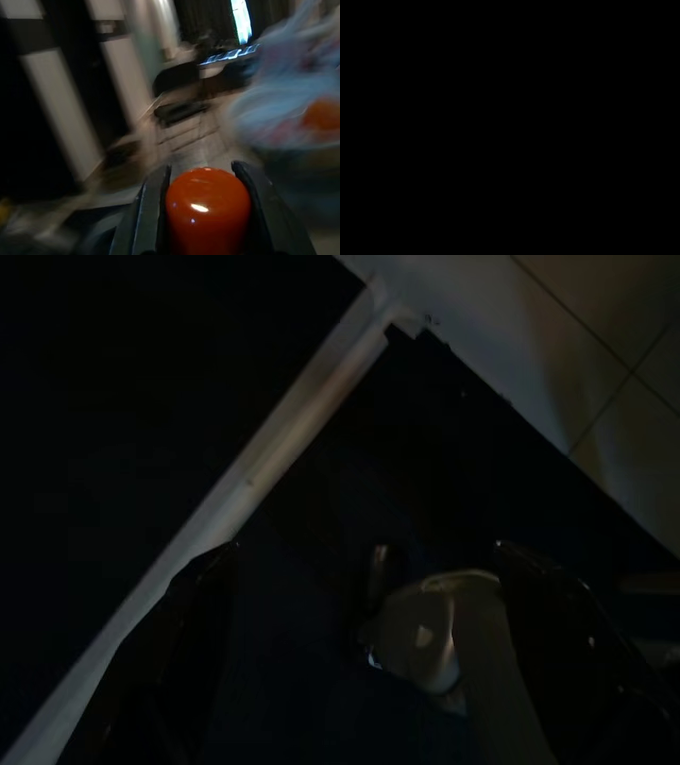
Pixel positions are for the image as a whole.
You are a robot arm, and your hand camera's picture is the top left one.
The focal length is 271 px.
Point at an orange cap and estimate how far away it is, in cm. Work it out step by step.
Location: (207, 222)
Edge pixels: (168, 229), (246, 229)
Apparent size = 246 − 168 = 78 px
Physical size ≈ 2.2 cm
Distance = focal length × physical size ÷ apparent size = 271 × 2.2 ÷ 78 = 7.6 cm
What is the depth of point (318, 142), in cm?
22.9
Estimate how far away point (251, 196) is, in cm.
7.9
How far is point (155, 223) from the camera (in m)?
0.070
